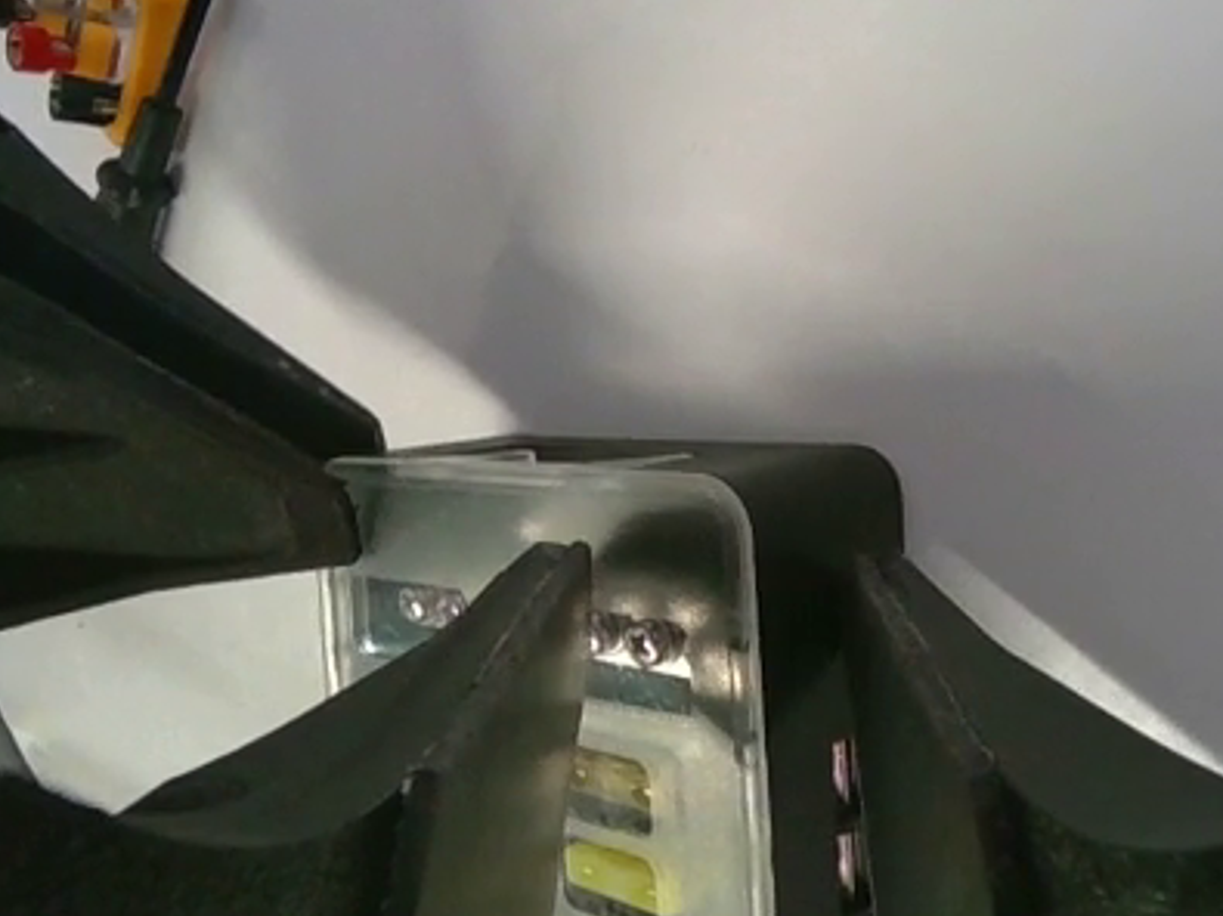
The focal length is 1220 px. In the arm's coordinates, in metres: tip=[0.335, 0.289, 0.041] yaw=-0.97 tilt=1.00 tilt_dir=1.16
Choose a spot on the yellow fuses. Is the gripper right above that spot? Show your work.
Yellow fuses: pixel (623, 868)
Going straight down, the gripper lands at: (693, 573)
Gap right in the image ≈ -0.007 m
Gap up in the image ≈ -0.038 m
Image right, in the arm's axes = (cos(yaw), sin(yaw)) = (cos(-0.97), sin(-0.97)) = (0.565, -0.825)
Image up, in the arm's axes = (-sin(yaw), cos(yaw)) = (0.825, 0.565)
Move = gap right × image right + gap up × image up = -0.007 × (0.565, -0.825) + (-0.038) × (0.825, 0.565) = (-0.035, -0.016) m
Goal = tip + move = (0.335, 0.289) + (-0.035, -0.016) = (0.300, 0.273) m
Distance to move = √((-0.035)² + (-0.016)²) = 0.038 m
Lined up (within 0.02 m)? 0.038 ≥ 0.02, so no
